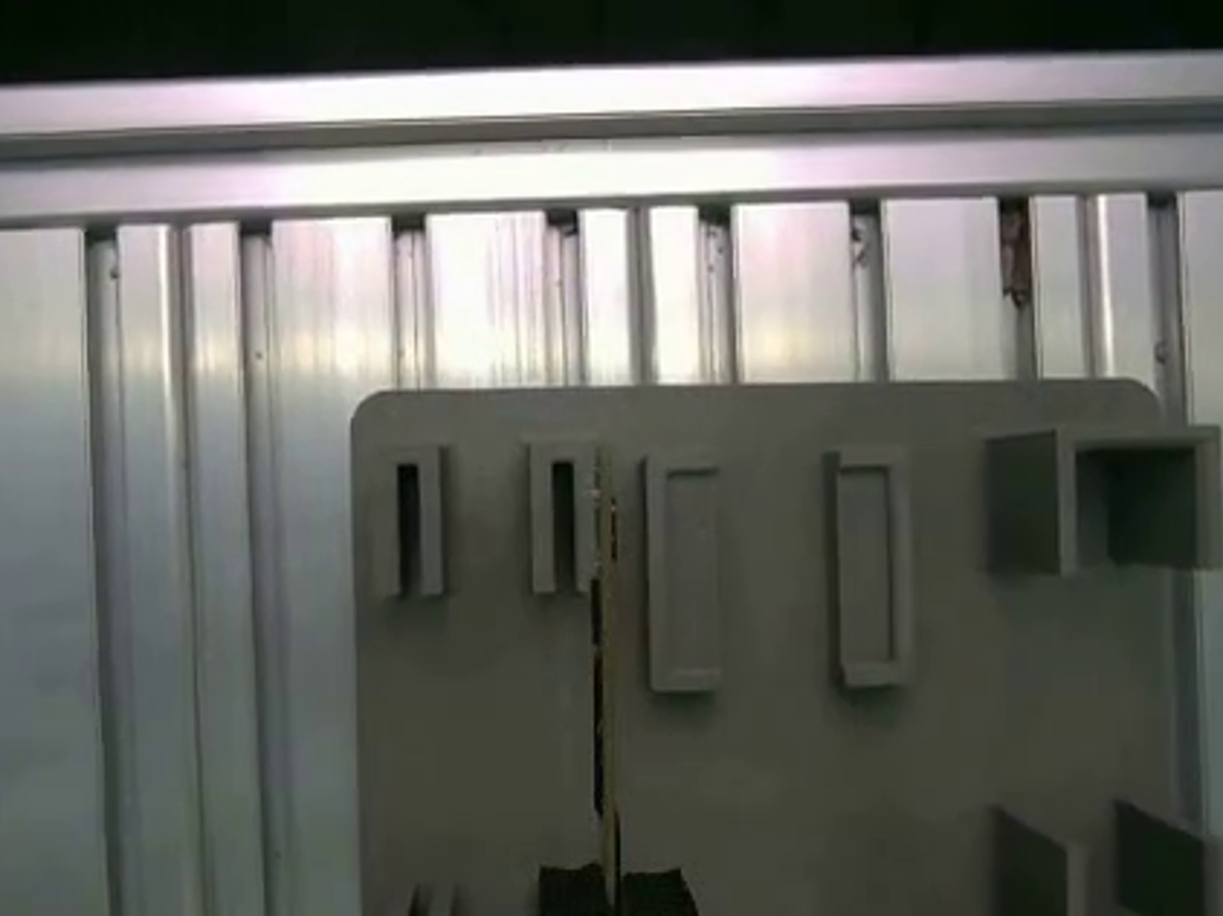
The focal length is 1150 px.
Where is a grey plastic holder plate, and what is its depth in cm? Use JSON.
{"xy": [894, 653], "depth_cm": 28.0}
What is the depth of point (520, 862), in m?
0.288
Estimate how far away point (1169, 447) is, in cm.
25.7
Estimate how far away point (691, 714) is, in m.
0.288
